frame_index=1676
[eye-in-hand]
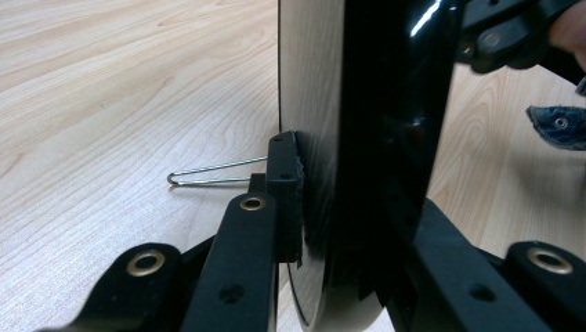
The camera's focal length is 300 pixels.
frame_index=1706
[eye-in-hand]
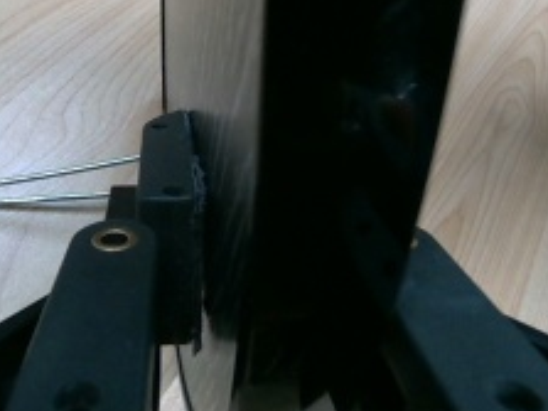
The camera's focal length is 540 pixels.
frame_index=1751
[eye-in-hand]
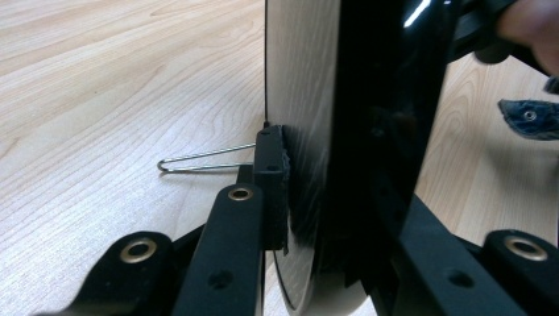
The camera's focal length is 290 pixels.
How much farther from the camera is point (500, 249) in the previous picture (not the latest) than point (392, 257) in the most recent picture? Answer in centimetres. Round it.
20
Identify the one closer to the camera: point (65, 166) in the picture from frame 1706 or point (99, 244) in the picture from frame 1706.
point (99, 244) in the picture from frame 1706
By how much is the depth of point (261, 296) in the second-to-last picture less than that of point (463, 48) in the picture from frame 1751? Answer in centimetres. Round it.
7
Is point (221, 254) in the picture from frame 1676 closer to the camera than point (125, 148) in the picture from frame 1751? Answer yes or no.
Yes
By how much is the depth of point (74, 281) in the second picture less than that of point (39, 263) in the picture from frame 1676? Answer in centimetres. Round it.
9
